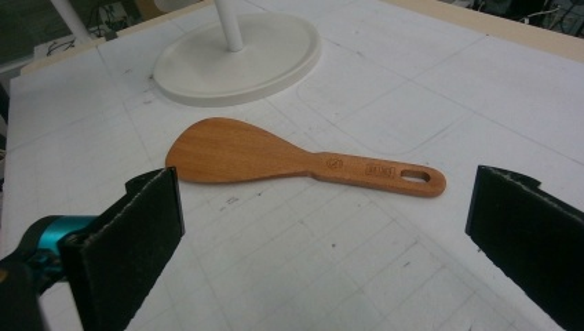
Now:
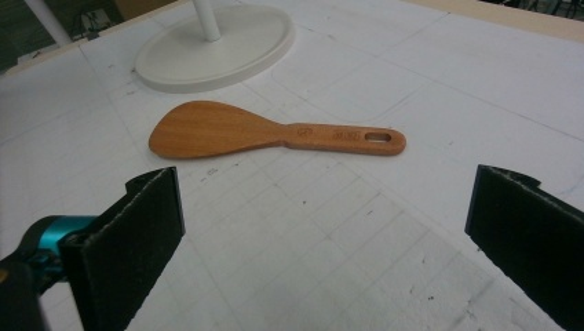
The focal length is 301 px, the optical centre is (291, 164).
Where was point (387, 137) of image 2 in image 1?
[425, 176]
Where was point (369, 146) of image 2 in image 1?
[406, 186]
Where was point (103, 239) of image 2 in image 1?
on the gripper
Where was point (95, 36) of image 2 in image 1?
[113, 36]
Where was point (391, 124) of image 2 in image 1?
[428, 160]
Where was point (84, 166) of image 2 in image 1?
[96, 182]
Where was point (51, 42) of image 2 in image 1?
[68, 32]
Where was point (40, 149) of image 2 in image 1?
[52, 159]
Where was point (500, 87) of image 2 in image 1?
[549, 125]
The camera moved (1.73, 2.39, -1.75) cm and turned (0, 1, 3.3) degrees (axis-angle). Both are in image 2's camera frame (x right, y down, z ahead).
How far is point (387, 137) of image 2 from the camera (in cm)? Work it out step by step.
In image 1: (425, 176)
Lens distortion: small
With the camera's turn undone = (425, 176) rotated by (0, -1, -3.3) degrees = (419, 168)
Shift in x = 419 - 387 = 32 px
Pixels from centre = 419 - 291 = 128 px
Depth = (focal length * move right - pixels from centre * move ahead) / shift = (301 * 1.73 - 128 * (-1.75)) / 32 = (520.73 - (-224)) / 32 = 744.73 / 32 = 23.3 cm
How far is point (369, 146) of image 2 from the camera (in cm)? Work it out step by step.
In image 1: (406, 186)
Lens distortion: small
With the camera's turn undone = (406, 186) rotated by (0, -1, -3.3) degrees = (401, 179)
Shift in y = 179 - 146 = 33 px
Pixels from centre = 179 - 164 = 15 px
Depth = (focal length * move down - pixels from centre * move ahead) / shift = (301 * 2.39 - 15 * (-1.75)) / 33 = (719.39 - (-26.25)) / 33 = 745.64 / 33 = 22.6 cm
